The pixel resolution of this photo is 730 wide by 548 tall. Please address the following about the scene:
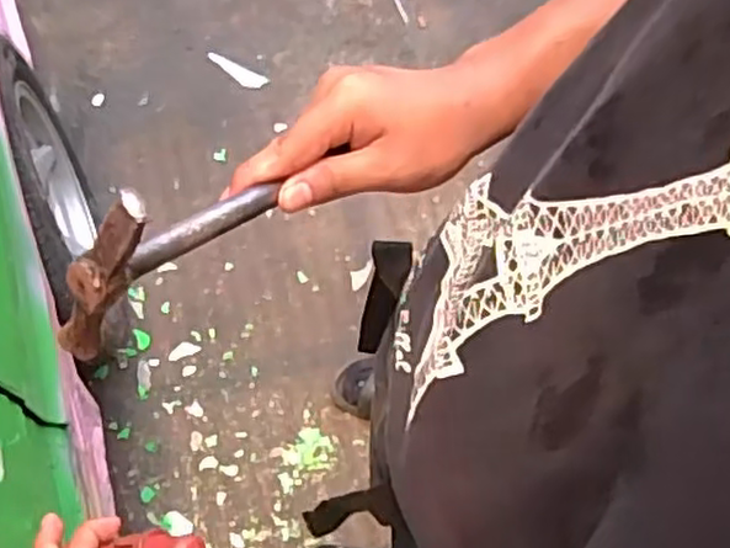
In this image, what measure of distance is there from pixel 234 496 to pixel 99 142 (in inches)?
28.37

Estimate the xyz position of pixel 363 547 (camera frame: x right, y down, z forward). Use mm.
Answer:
(-8, 426, 1293)

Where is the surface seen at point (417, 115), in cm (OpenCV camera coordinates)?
(2.3, -7.8, 42.5)

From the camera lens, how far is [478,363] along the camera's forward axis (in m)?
0.352

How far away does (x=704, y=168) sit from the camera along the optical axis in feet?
0.832

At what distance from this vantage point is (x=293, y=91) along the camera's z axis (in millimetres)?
1612

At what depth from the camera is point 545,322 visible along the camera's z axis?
12.69 inches

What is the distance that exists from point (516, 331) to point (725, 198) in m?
0.107

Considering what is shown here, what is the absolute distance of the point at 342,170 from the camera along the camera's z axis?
42.3cm

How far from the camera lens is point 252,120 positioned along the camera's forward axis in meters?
1.587

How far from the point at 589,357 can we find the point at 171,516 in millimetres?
1129

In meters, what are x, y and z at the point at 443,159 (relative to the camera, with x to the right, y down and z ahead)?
(0.036, -0.057, 0.432)

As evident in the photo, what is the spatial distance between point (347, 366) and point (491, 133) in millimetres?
981

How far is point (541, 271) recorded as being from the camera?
32.5 centimetres

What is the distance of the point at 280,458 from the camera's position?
134.1 cm

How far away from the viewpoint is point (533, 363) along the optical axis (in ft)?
1.068
